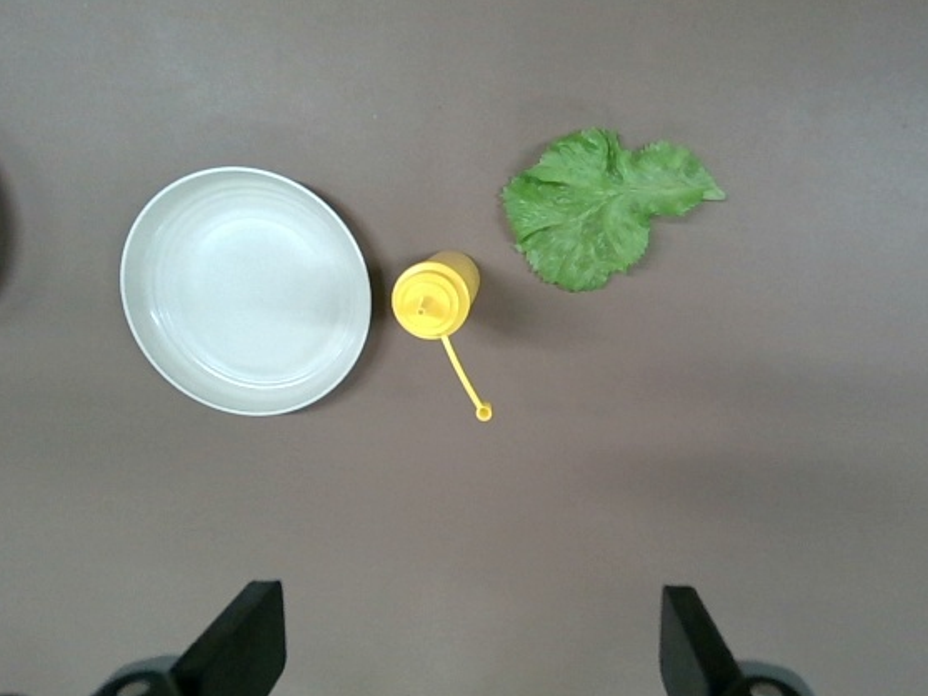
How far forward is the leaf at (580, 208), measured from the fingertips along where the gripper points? Close to 14.3in.
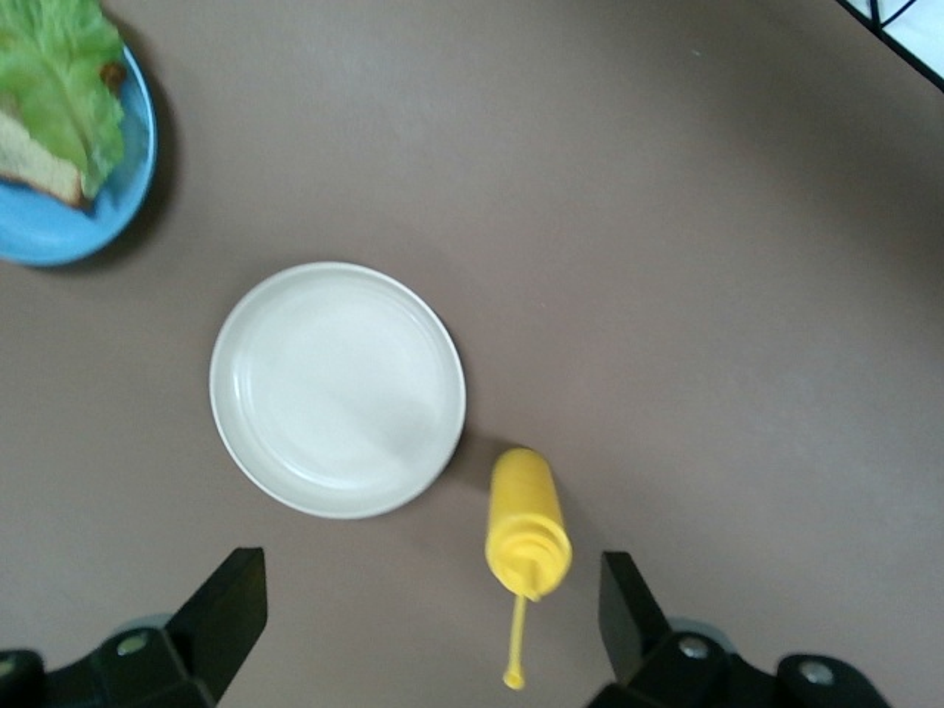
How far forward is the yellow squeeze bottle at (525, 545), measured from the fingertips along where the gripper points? Close to 5.6in.
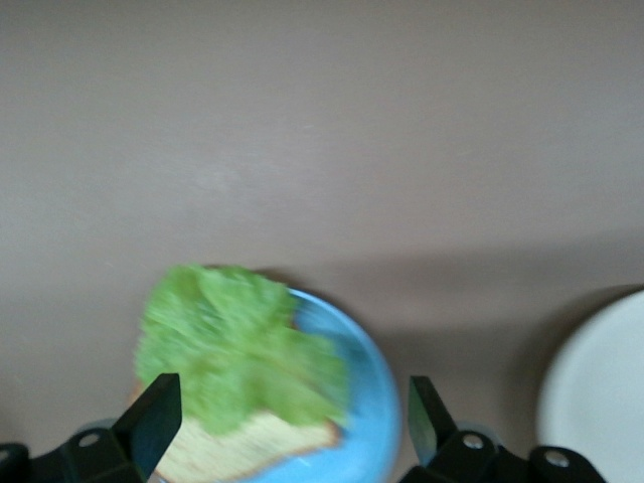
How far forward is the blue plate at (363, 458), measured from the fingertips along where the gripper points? Close to 4.7in.
